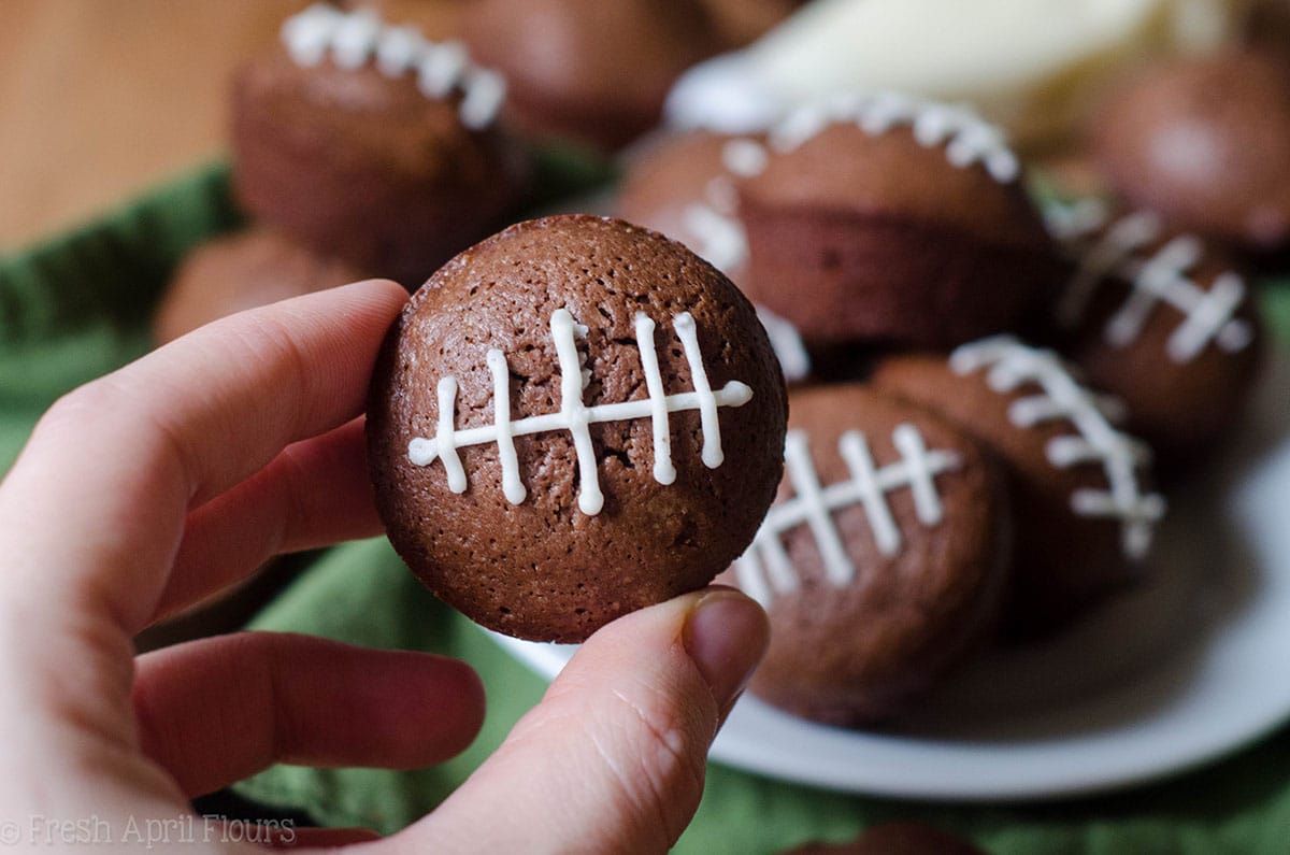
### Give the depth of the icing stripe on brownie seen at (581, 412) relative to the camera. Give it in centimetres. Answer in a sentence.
The icing stripe on brownie seen at (581, 412) sits 18.6 cm from the camera.

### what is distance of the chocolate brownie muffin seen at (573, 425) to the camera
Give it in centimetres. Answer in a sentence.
The image puts the chocolate brownie muffin seen at (573, 425) at a depth of 18.6 cm.

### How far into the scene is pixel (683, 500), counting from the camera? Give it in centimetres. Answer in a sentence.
The z-distance from the camera to pixel (683, 500) is 18.9 cm.

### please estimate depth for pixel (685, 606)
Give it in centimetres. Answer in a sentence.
From the lens, pixel (685, 606) is about 19.2 cm away.

